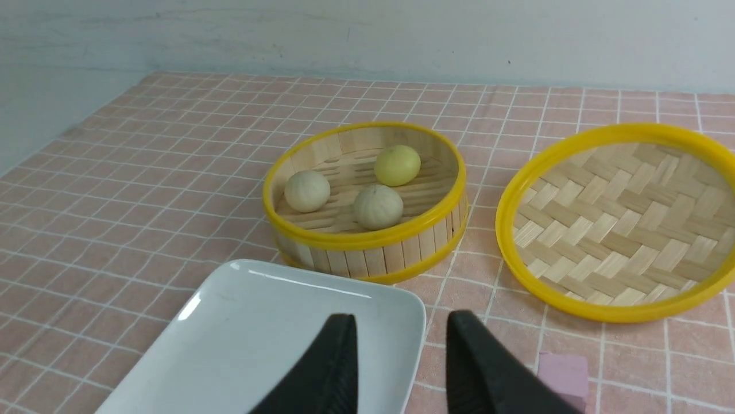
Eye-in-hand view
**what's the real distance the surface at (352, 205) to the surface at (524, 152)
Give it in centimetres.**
24.0 cm.

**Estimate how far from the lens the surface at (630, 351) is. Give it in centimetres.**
42.7 cm.

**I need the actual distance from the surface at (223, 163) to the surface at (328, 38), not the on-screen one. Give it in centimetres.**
29.8 cm.

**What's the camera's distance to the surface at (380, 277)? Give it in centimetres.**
51.6 cm.

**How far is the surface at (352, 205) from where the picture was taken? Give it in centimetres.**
59.0 cm.

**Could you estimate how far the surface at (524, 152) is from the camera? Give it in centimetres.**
66.6 cm.

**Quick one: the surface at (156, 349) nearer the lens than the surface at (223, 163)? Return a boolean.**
True

